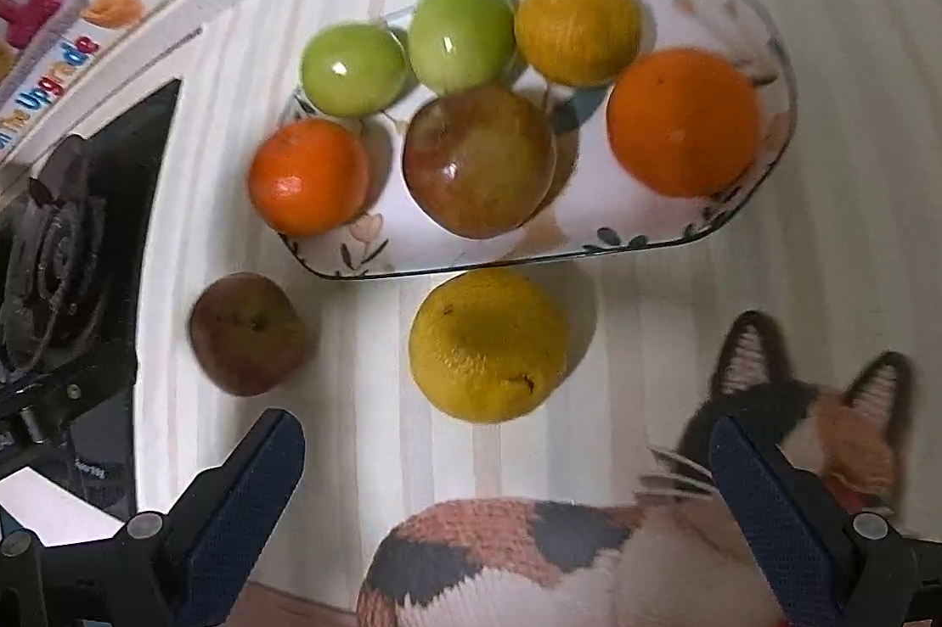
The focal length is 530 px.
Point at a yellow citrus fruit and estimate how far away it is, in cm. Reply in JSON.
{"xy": [487, 337], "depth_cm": 18.1}
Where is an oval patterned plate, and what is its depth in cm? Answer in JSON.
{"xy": [600, 210], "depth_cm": 22.6}
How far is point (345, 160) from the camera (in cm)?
24.3
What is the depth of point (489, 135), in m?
0.194
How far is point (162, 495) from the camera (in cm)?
30.2
